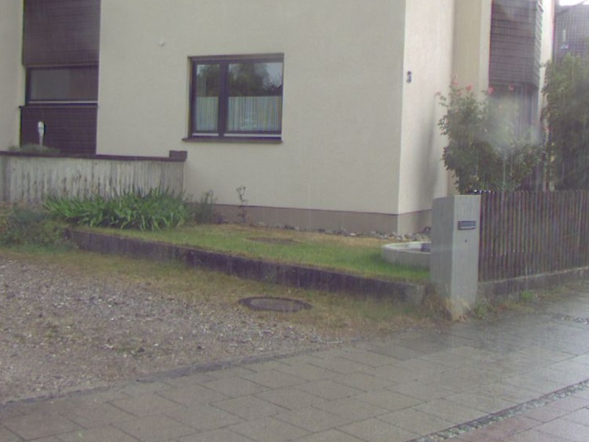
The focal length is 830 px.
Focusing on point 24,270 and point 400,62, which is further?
point 400,62

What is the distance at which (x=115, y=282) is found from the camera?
8.58 metres

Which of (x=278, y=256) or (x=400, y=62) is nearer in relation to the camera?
(x=278, y=256)

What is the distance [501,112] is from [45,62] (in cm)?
831

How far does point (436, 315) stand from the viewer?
8003mm

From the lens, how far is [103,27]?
14.6 meters

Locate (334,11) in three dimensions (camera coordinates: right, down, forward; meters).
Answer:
(0.61, -3.17, 13.09)

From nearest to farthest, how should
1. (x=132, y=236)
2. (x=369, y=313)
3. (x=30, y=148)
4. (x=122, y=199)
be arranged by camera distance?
(x=369, y=313) → (x=132, y=236) → (x=122, y=199) → (x=30, y=148)

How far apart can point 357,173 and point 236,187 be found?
208cm

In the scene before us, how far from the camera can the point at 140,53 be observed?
14390mm

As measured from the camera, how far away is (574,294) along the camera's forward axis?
374 inches

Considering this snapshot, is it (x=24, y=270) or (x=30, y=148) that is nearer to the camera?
(x=24, y=270)

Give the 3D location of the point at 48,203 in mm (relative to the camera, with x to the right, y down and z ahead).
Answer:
(-3502, -231, 11476)

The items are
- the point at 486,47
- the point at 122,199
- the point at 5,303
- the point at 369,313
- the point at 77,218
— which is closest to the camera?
the point at 5,303

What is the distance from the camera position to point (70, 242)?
1047cm

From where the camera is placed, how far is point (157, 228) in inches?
440

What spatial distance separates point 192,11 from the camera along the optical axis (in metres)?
14.0

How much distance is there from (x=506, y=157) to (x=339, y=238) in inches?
161

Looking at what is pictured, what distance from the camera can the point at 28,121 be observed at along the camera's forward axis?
50.4 ft

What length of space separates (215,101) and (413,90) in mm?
3349

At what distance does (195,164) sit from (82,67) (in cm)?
306

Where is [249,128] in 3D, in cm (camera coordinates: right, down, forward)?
(-88, -173, 1605)

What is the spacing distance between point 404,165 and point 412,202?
83cm
